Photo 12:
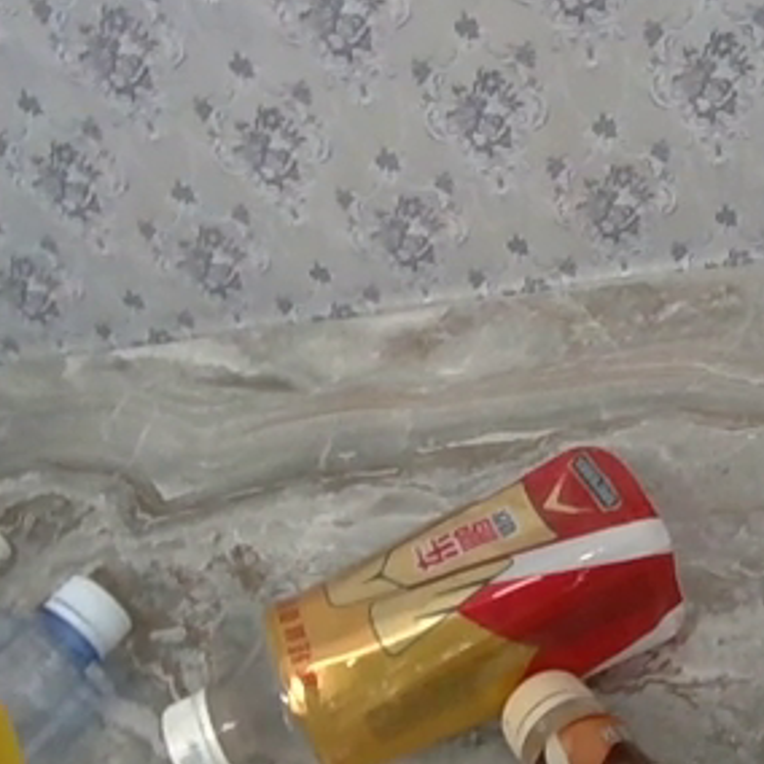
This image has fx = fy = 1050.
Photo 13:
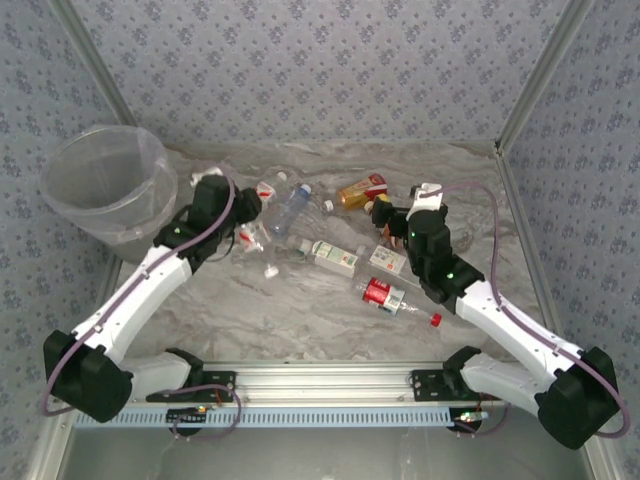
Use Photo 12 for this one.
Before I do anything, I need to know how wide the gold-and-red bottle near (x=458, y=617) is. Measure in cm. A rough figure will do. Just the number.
7
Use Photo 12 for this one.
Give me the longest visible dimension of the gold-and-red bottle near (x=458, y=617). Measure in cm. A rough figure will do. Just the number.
18
